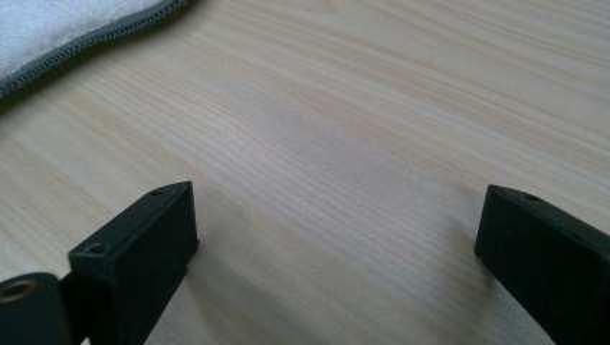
Input: Would you say the spot at column 560, row 53 sits under 22 centimetres away from the camera? Reply YES or NO.
Output: YES
Input: Please tell me the depth of the spot at column 302, row 161 as seen from the camera. A rough figure will do. Answer in a sentence.
Output: The distance between the lens and the spot at column 302, row 161 is 11 centimetres.
Input: Which sits further from the lens, the spot at column 249, row 194 or the spot at column 577, row 58? Answer in a sentence.
Output: From the camera's viewpoint, the farther of the spot at column 577, row 58 and the spot at column 249, row 194 is the spot at column 577, row 58.
Input: What depth would a depth sensor at the camera report for the spot at column 315, row 328? A rough figure will do. Answer in a sentence.
Output: The spot at column 315, row 328 sits 9 centimetres from the camera.
Input: The spot at column 276, row 263 — depth? A rough figure will do. Answer in a sentence.
Output: Judging by eye, the spot at column 276, row 263 is 10 centimetres from the camera.
Input: how far away is the spot at column 212, row 327 from the camera in this shot
A rough figure will do. Answer in a sentence.
Output: The image puts the spot at column 212, row 327 at a depth of 9 centimetres.
